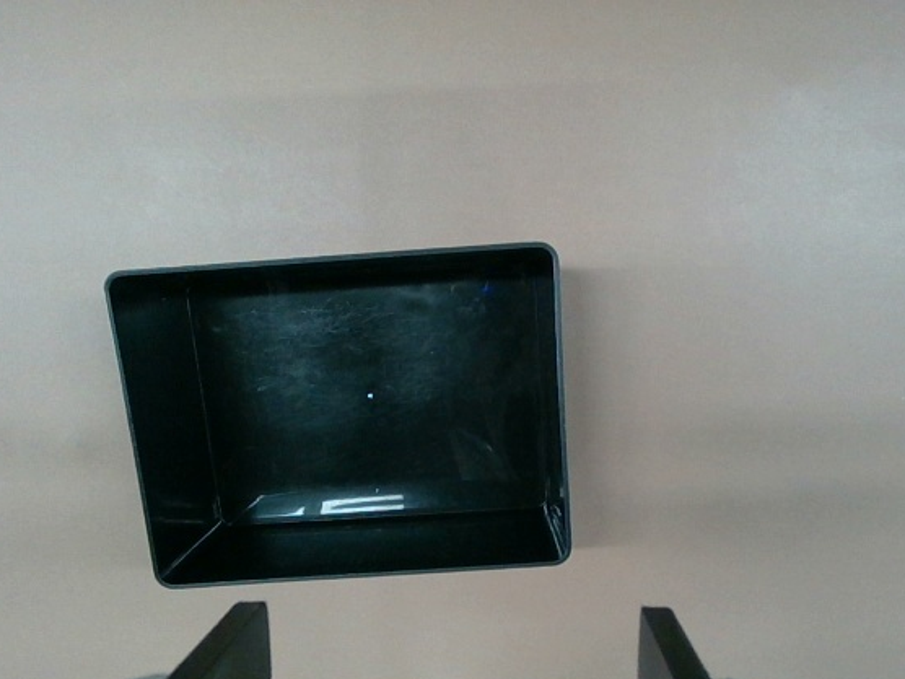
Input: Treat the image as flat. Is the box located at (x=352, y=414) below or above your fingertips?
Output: Above
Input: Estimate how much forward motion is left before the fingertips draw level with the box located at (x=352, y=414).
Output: 39.6cm
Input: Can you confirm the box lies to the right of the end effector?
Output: No
